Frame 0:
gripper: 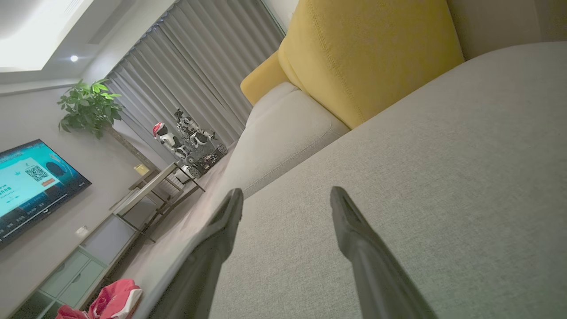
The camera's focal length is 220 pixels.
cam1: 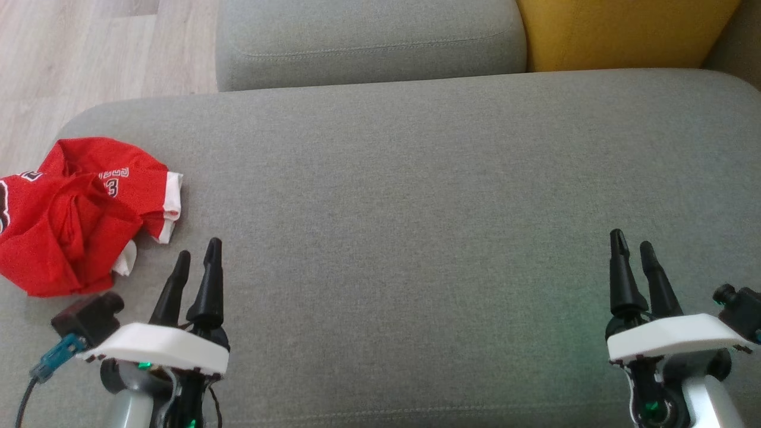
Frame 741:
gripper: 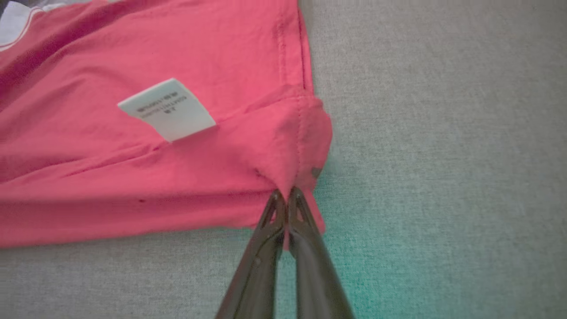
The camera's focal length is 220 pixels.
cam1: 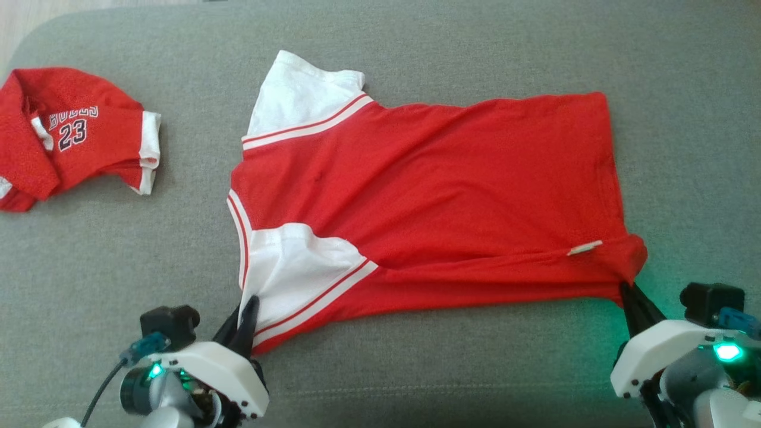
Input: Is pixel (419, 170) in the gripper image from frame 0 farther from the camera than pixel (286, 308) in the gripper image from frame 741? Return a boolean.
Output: True
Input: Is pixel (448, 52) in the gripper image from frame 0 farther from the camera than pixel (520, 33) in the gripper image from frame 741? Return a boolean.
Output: True
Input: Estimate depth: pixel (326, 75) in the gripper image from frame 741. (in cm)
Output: 16 cm.
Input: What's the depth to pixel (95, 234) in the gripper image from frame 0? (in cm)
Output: 208 cm.
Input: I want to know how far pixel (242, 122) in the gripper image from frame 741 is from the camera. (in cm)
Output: 12 cm.
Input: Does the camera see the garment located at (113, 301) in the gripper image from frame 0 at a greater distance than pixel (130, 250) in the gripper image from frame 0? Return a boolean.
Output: False
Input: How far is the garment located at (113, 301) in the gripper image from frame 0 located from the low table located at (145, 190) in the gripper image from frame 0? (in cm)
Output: 185 cm.
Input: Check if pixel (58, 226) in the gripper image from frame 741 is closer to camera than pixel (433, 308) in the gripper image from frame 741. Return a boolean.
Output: False
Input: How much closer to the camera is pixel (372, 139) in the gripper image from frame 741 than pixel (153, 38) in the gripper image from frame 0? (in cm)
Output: 316 cm.
